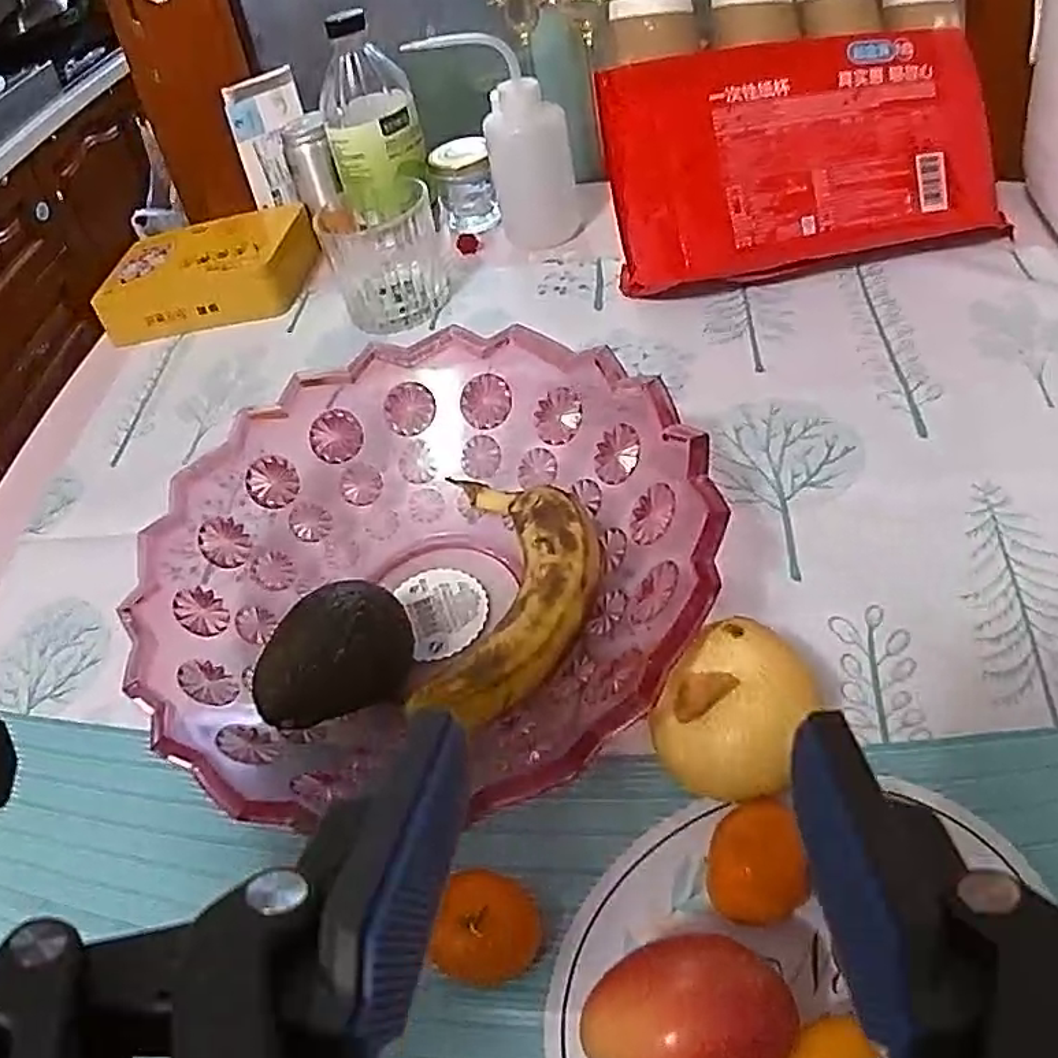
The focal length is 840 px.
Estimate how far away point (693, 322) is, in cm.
54.0
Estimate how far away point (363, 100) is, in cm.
56.0
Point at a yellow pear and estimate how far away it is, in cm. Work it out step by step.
Pixel: (737, 701)
Endpoints: (697, 795), (774, 630)
Span in the image = sqrt((774 - 697)**2 + (795 - 630)**2) = 182 px
Physical span ~ 6.9 cm
Depth = focal length * physical span / span in the image = 840 * 6.9 / 182 = 31.8 cm
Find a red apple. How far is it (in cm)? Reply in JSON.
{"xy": [691, 1016], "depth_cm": 21.7}
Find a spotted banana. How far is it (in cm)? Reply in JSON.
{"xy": [538, 591], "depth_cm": 35.4}
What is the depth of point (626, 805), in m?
0.331
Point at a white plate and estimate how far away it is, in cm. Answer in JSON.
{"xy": [613, 886], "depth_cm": 30.9}
